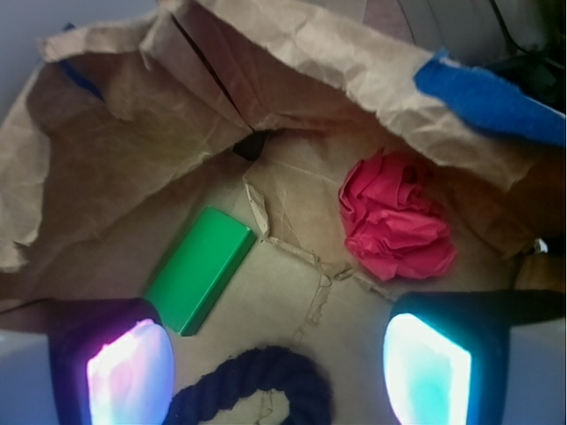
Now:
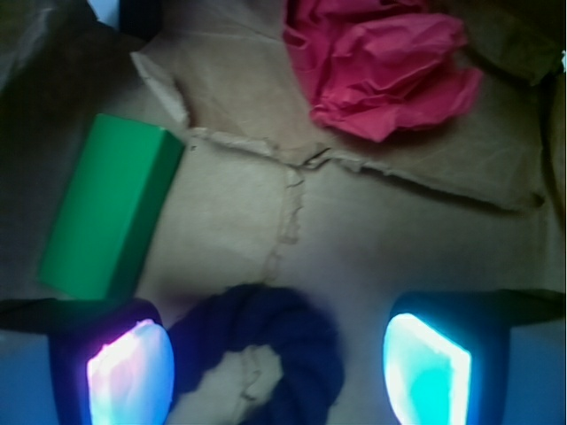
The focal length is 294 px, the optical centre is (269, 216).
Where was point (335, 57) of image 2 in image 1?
[367, 220]
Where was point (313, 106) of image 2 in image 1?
[348, 237]
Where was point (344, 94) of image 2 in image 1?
[368, 244]
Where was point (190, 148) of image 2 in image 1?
[259, 240]
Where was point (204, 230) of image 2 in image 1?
[256, 300]
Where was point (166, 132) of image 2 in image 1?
[250, 231]
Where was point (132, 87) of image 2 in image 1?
[230, 186]
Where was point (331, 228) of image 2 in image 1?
[343, 322]
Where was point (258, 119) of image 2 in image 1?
[310, 236]
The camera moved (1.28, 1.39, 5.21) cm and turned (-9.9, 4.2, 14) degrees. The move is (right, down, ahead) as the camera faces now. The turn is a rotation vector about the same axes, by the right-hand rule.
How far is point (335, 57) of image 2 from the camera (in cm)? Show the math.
Same point in image 1: (367, 220)
Lens distortion: small
With the camera's turn undone = (367, 220) rotated by (9.9, -4.2, -14) degrees = (337, 148)
Parallax in y = 148 − 57 = 91 px
Pixels from centre = 148 − 216 = -68 px
Depth = (focal length × move down − pixels from centre × move ahead) / parallax = (294 × 1.39 − (-68) × 5.21) / 91 = (408.66 − (-354.28)) / 91 = 762.94 / 91 = 8.4 cm
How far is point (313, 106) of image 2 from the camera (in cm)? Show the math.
Same point in image 1: (348, 237)
Lens distortion: small
With the camera's turn undone = (348, 237) rotated by (9.9, -4.2, -14) degrees = (323, 170)
Parallax in y = 170 − 106 = 64 px
Pixels from centre = 170 − 216 = -46 px
Depth = (focal length × move down − pixels from centre × move ahead) / parallax = (294 × 1.39 − (-46) × 5.21) / 64 = (408.66 − (-239.66)) / 64 = 648.32 / 64 = 10.1 cm
